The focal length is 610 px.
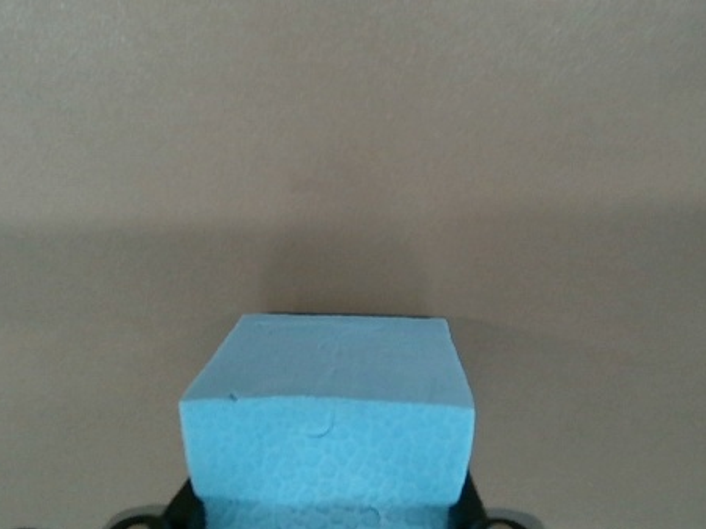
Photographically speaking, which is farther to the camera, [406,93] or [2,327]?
[2,327]

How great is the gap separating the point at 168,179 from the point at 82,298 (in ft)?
0.152

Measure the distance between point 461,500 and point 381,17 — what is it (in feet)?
0.407

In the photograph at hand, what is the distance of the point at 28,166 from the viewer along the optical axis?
17.8 centimetres

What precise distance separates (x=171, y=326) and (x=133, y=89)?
70 millimetres

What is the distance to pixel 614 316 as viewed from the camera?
18.2 cm

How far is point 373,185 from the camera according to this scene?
0.176 m

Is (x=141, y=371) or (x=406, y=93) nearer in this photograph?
(x=406, y=93)

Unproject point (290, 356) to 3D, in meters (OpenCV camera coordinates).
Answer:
(-0.015, 0.022, 0.146)

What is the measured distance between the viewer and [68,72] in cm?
17.2

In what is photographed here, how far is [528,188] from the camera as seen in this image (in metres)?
0.174

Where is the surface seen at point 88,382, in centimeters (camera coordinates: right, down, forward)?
(-8.3, 3.7, 19.3)

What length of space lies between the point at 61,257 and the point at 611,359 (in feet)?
0.559

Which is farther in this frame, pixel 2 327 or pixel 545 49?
pixel 2 327

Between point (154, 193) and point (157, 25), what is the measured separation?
0.152 ft

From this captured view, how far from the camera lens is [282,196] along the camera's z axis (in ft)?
0.581

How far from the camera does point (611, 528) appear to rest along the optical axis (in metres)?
0.199

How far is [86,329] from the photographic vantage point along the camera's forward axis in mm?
189

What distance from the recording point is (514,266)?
18.0 centimetres

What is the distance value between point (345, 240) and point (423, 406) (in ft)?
0.231

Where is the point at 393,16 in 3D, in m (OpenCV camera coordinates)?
(0.011, -0.068, 0.165)
